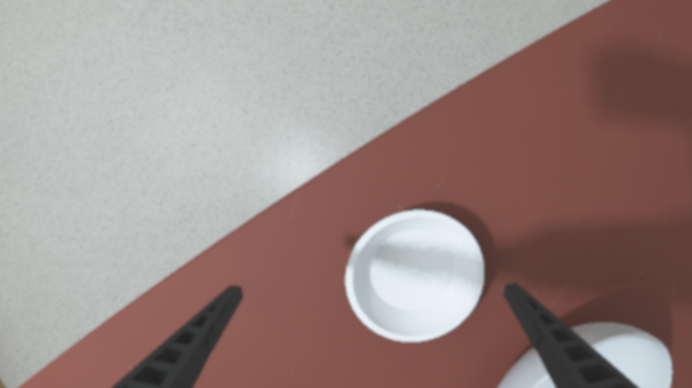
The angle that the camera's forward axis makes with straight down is 7°.
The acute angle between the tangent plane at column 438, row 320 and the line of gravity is 33°.
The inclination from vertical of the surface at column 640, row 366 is 23°.
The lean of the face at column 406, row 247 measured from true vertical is 90°.
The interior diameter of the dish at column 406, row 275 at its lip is 6 cm.
